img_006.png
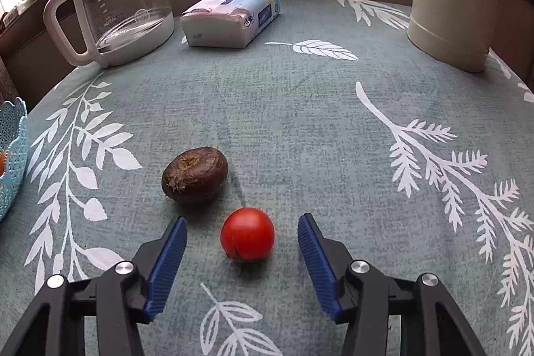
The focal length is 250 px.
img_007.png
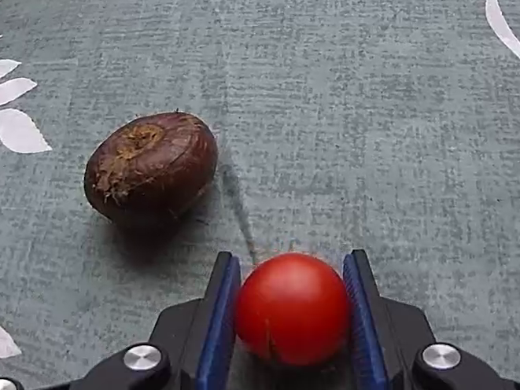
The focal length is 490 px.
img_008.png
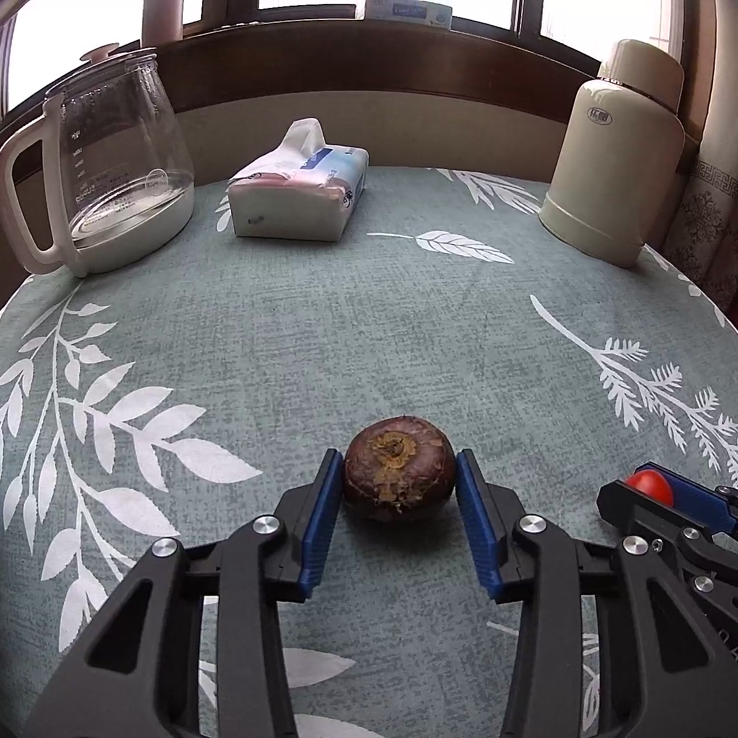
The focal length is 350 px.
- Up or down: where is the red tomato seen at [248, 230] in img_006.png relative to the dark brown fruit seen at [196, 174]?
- down
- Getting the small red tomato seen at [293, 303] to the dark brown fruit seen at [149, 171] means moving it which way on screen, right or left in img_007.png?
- left
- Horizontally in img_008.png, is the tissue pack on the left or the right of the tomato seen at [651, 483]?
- left
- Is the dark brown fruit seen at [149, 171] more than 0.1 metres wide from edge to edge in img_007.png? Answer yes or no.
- no
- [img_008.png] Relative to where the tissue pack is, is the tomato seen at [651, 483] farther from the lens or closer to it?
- closer
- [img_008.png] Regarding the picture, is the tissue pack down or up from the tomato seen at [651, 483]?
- up
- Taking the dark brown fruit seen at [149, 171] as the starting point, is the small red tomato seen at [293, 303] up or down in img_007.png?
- down
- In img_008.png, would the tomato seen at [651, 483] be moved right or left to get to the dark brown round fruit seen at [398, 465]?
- left
